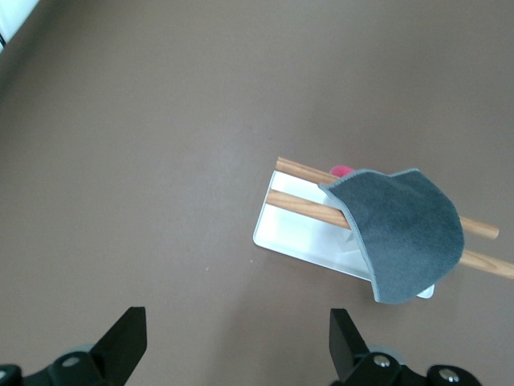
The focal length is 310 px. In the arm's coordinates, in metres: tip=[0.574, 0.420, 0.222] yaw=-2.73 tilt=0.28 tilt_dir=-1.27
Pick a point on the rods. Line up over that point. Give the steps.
Rods: at (301, 170)
Spot straight below the gripper: (246, 281)
Error right in the image ≈ 0.057 m
Error up in the image ≈ 0.113 m
Image right, in the arm's axes = (cos(yaw), sin(yaw)) = (cos(-2.73), sin(-2.73)) = (-0.916, -0.400)
Image up, in the arm's axes = (-sin(yaw), cos(yaw)) = (0.400, -0.916)
Move = error right · image right + error up · image up = 0.057 · (-0.916, -0.400) + 0.113 · (0.400, -0.916) = (-0.007, -0.126) m
Goal = tip + move = (0.574, 0.420) + (-0.007, -0.126) = (0.567, 0.294) m
Distance to move = √((-0.007)² + (-0.126)²) = 0.126 m
Lined up before the move (within 0.02 m)? 0.126 ≥ 0.02, so no
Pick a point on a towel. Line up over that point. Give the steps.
Towel: at (405, 236)
Spot straight below the gripper: (246, 281)
Error right in the image ≈ 0.138 m
Error up in the image ≈ 0.043 m
Image right, in the arm's axes = (cos(yaw), sin(yaw)) = (cos(-2.73), sin(-2.73)) = (-0.916, -0.400)
Image up, in the arm's axes = (-sin(yaw), cos(yaw)) = (0.400, -0.916)
Move = error right · image right + error up · image up = 0.138 · (-0.916, -0.400) + 0.043 · (0.400, -0.916) = (-0.109, -0.095) m
Goal = tip + move = (0.574, 0.420) + (-0.109, -0.095) = (0.465, 0.325) m
Distance to move = √((-0.109)² + (-0.095)²) = 0.145 m
Lined up before the move (within 0.02 m)? 0.145 ≥ 0.02, so no
